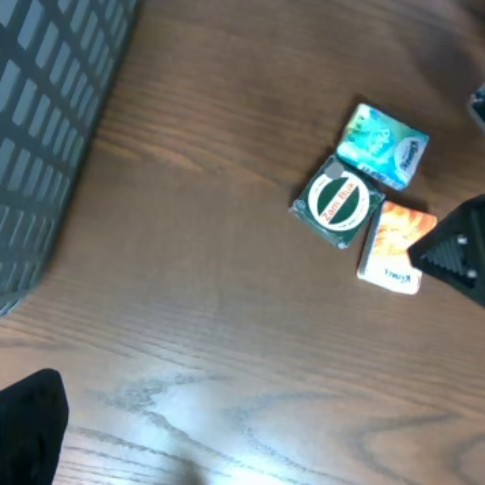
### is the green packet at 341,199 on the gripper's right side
yes

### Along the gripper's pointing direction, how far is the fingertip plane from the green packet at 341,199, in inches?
12.0 inches

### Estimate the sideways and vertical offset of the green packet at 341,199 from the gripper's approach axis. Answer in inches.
right by 2.3 inches and down by 2.8 inches

